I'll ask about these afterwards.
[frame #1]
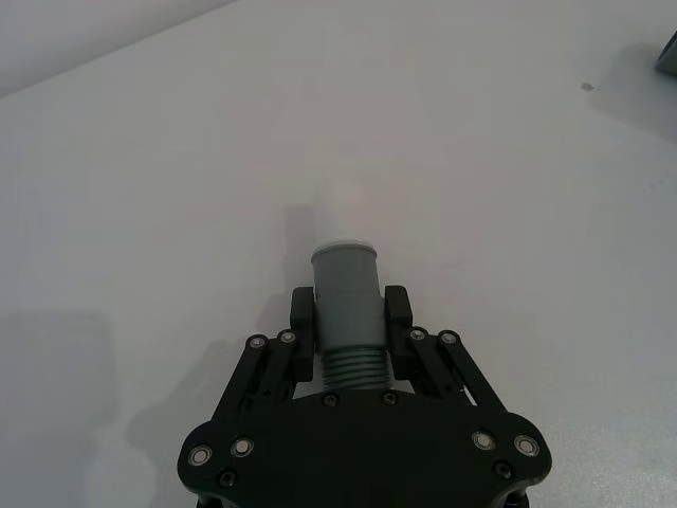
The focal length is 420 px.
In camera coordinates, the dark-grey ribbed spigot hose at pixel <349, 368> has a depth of 15.0 centimeters.
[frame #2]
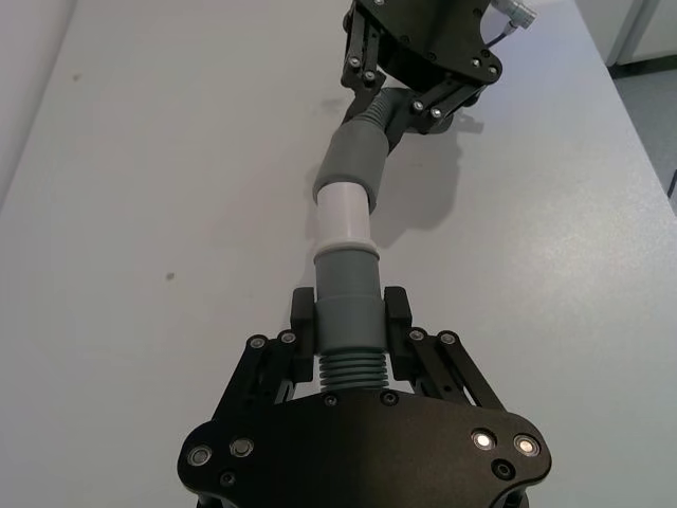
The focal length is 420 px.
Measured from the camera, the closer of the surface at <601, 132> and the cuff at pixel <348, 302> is the cuff at pixel <348, 302>.
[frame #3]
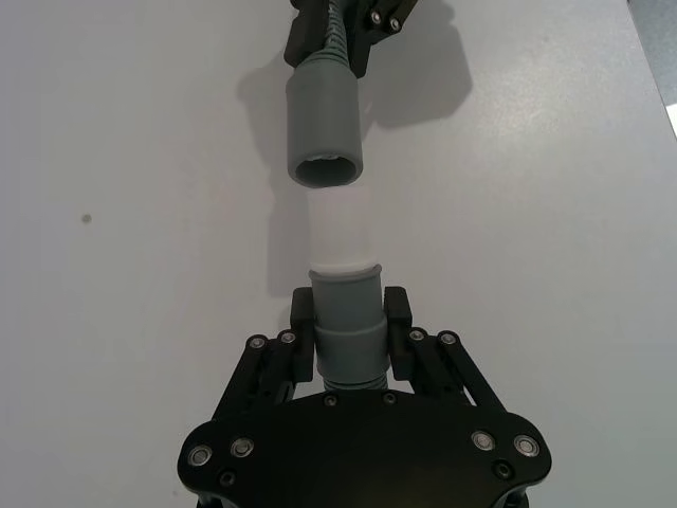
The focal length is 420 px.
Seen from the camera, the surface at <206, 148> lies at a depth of 23.0 centimeters.
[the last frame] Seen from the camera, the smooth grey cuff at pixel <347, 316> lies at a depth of 15.2 centimeters.
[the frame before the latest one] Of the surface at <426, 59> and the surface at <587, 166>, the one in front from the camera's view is the surface at <426, 59>.
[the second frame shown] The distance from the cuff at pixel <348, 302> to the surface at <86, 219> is 26.6 centimeters.
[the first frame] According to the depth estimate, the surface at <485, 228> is 19.3 centimeters from the camera.
